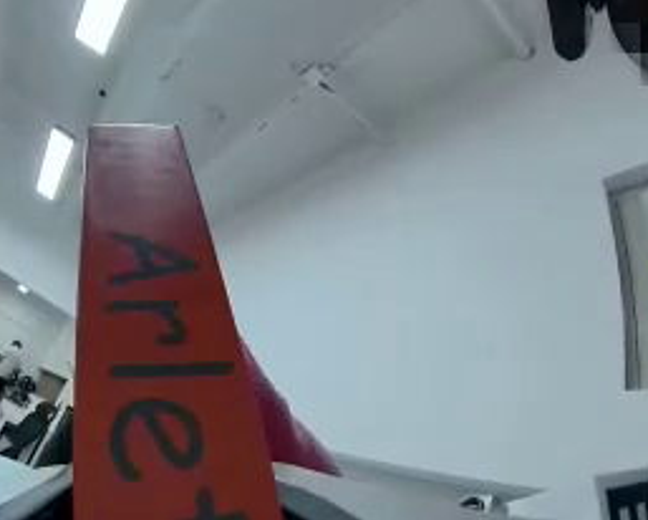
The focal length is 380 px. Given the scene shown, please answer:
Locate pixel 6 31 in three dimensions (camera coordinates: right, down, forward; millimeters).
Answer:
(-2312, -1954, 2061)

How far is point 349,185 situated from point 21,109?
10.588ft

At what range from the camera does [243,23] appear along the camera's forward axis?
196.9 cm

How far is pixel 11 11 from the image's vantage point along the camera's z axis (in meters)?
1.918

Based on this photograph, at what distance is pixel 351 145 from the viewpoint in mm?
2229

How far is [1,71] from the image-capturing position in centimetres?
239.9

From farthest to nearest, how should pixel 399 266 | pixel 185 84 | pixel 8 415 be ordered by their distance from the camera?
pixel 8 415 > pixel 185 84 > pixel 399 266

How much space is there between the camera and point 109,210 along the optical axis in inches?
4.17

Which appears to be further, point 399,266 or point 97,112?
point 97,112

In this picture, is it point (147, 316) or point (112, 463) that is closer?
point (112, 463)

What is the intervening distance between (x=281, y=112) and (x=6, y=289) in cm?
450.7

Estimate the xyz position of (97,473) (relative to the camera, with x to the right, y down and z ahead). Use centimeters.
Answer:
(-4.7, 4.9, 6.8)

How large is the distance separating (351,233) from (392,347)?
2.155 ft

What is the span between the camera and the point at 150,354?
0.292ft

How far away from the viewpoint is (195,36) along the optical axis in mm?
2059

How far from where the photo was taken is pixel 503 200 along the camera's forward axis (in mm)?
1354

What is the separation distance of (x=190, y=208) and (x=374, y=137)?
6.843ft

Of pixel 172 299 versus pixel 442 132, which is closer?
pixel 172 299

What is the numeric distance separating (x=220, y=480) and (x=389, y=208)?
5.657 feet

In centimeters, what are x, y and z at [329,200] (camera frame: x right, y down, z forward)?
(3.3, -31.7, 213.4)

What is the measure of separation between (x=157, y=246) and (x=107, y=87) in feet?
10.274

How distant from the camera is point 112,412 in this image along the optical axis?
0.078 meters

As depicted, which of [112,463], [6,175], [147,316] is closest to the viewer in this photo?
[112,463]
